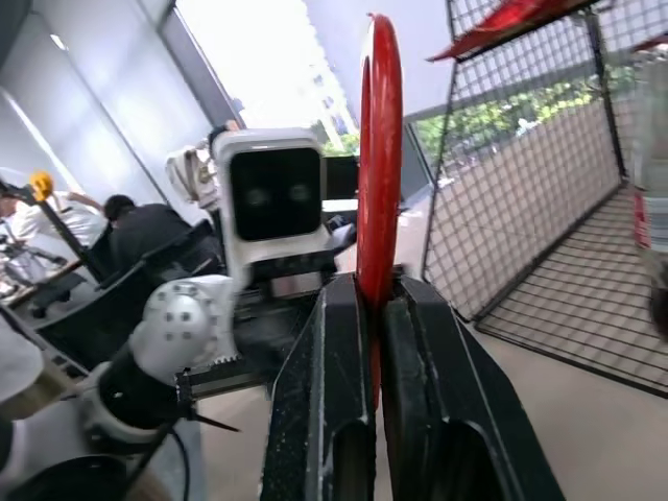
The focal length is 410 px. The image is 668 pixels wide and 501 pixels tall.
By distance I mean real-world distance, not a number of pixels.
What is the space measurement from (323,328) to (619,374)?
0.855 feet

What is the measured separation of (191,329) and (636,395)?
267 millimetres

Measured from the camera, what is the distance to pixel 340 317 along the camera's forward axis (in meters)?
0.07

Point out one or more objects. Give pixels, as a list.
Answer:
- red bottle opener [378, 158]

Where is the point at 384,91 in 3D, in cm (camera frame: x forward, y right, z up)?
(7.4, 1.0, 2.9)

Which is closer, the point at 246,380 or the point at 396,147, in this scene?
the point at 396,147

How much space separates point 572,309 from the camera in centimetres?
31.0

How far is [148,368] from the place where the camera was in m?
0.27

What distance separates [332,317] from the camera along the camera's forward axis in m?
0.07

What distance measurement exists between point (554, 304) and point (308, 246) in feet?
0.77

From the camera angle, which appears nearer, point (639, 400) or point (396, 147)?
point (396, 147)

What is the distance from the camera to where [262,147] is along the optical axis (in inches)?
6.99

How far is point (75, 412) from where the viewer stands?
0.29m

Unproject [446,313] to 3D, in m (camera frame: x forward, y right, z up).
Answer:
(0.073, 0.021, -0.011)

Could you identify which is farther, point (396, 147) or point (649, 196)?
point (649, 196)

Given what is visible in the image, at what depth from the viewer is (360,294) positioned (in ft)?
0.26

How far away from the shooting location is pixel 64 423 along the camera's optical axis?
0.28 metres

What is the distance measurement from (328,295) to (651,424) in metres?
0.23
